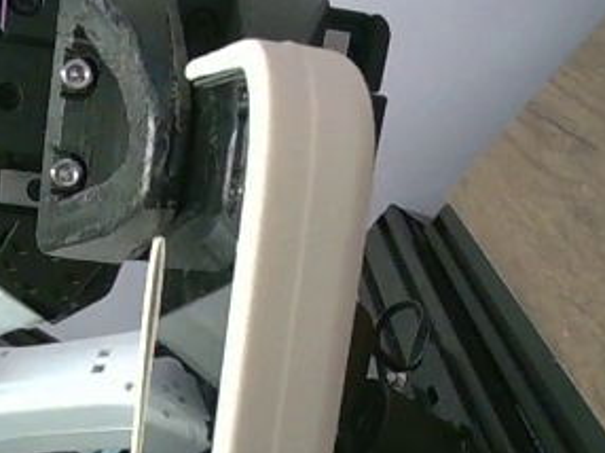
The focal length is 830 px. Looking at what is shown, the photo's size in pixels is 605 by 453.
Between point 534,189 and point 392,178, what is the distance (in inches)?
6.78

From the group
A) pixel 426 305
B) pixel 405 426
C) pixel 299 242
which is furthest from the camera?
pixel 426 305

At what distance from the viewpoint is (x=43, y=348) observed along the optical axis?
1.474 ft

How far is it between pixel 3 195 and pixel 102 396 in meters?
0.234

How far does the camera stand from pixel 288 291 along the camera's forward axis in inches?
3.08

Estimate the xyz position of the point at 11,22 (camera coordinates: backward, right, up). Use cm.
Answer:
(-18.8, -6.8, 4.8)

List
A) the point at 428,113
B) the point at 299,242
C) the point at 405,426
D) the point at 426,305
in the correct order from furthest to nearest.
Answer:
the point at 428,113 → the point at 426,305 → the point at 405,426 → the point at 299,242

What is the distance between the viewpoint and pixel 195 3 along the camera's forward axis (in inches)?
7.27

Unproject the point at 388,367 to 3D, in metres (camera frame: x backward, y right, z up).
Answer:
(-0.535, 0.053, -0.090)

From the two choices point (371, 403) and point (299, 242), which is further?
point (371, 403)

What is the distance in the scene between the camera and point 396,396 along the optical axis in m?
0.414

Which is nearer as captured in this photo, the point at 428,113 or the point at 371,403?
the point at 371,403

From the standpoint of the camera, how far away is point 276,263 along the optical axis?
0.077 meters

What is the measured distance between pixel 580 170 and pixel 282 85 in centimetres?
46.8

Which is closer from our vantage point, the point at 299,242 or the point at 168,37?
the point at 299,242

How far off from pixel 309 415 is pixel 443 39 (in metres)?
0.612

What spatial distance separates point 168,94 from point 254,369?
6.4 cm

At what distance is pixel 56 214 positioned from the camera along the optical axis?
172 millimetres

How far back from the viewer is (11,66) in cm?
19.5

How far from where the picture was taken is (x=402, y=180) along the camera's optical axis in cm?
70.6

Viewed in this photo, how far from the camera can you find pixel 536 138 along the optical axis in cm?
58.3

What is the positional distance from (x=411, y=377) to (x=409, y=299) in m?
0.080

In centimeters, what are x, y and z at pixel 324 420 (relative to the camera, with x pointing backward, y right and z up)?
(-8.0, 0.2, -1.9)
